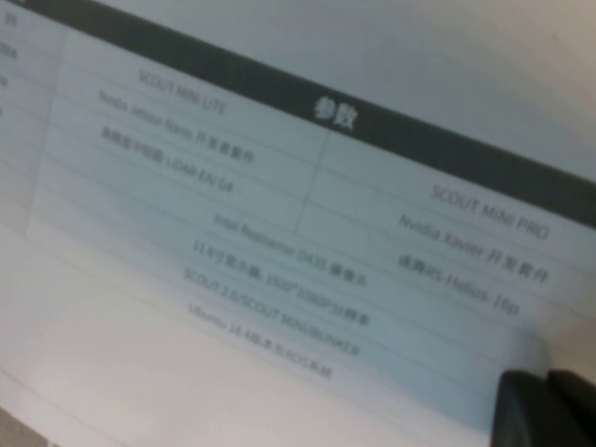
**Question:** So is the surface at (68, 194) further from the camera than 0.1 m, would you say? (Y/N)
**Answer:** Y

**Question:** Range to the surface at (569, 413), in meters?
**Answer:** Maybe 0.096 m.

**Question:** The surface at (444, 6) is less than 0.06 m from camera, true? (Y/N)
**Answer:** N

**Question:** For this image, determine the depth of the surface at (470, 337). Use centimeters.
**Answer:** 12.3 cm.

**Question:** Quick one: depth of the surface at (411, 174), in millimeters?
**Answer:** Estimated at 123 mm.

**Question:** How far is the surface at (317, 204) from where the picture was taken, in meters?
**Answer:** Maybe 0.129 m.

